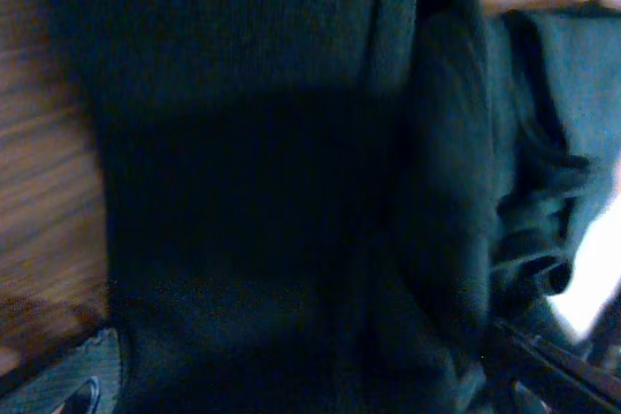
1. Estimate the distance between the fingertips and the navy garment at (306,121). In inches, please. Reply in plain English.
The distance from the fingertips to the navy garment at (306,121) is 2.5 inches.
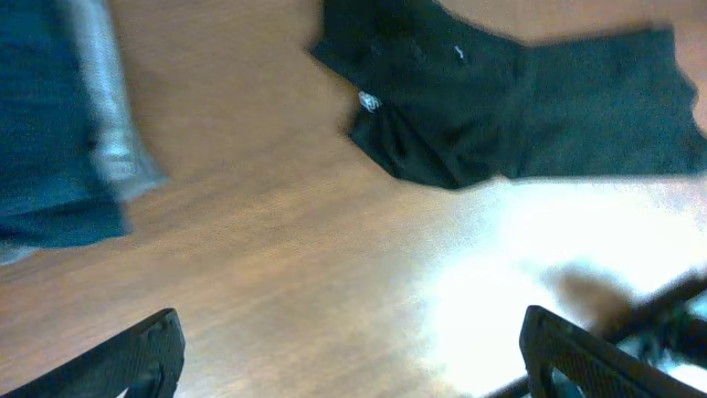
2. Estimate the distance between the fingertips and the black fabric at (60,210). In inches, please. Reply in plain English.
The distance from the fingertips to the black fabric at (60,210) is 10.5 inches.
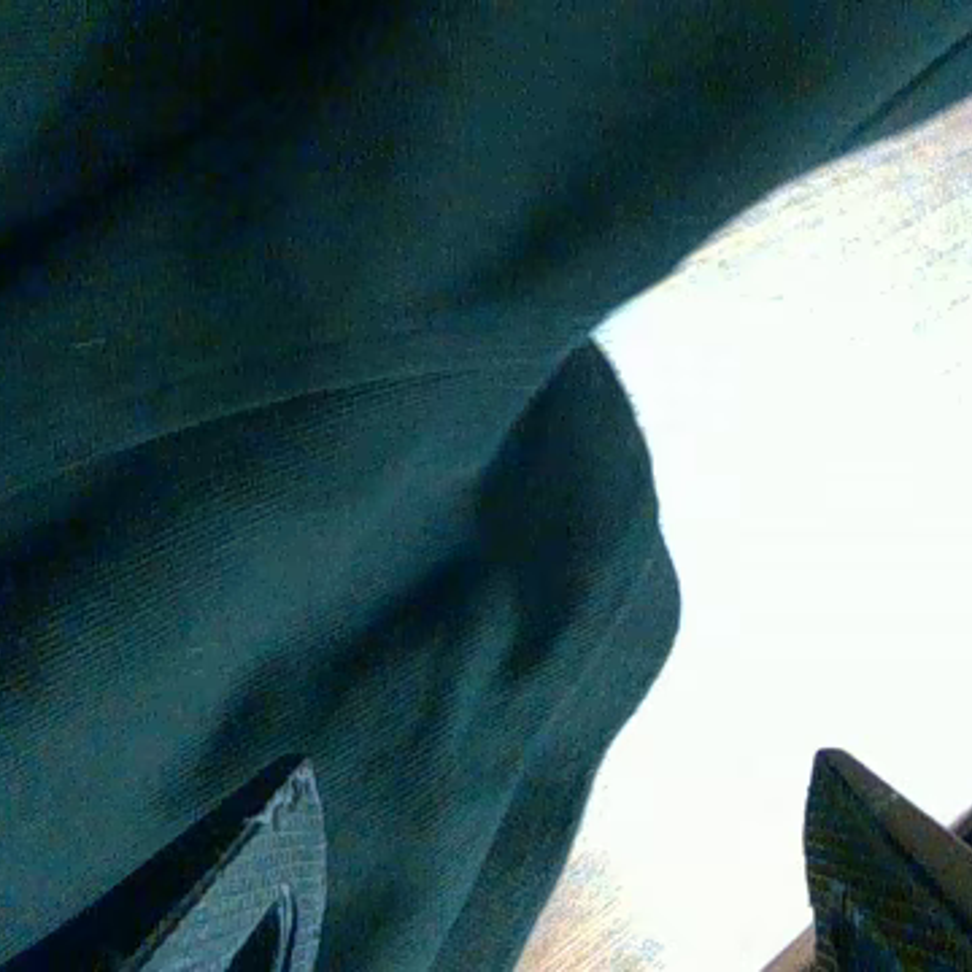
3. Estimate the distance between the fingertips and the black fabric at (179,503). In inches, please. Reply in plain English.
The distance from the fingertips to the black fabric at (179,503) is 2.9 inches.
